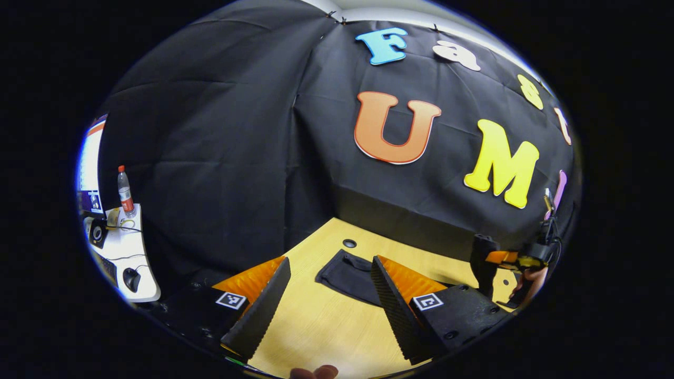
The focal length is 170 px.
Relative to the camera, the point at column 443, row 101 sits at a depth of 0.456 meters.
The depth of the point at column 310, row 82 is 0.602 meters.
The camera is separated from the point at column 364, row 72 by 0.563 meters.
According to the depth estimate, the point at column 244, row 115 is 0.516 meters from the camera.
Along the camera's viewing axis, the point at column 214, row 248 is 0.618 meters out.
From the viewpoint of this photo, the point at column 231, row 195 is 0.604 meters away.
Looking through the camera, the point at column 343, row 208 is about 0.735 meters away.
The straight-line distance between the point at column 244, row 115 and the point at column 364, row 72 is 0.551 meters.
